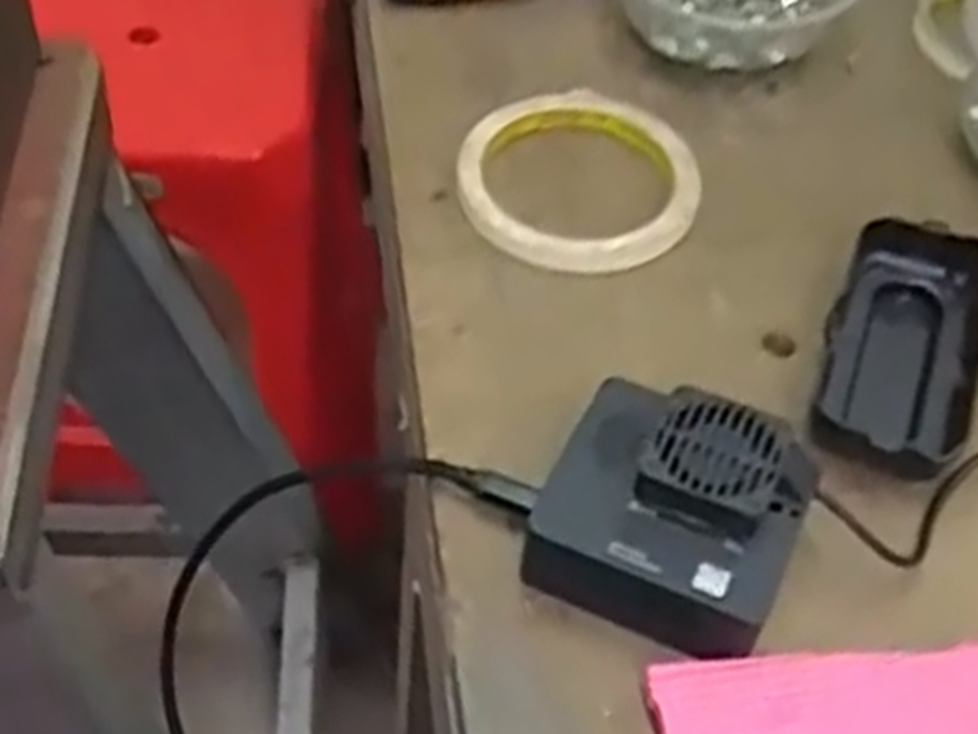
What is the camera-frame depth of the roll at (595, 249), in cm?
54.6
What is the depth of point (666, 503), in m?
0.40
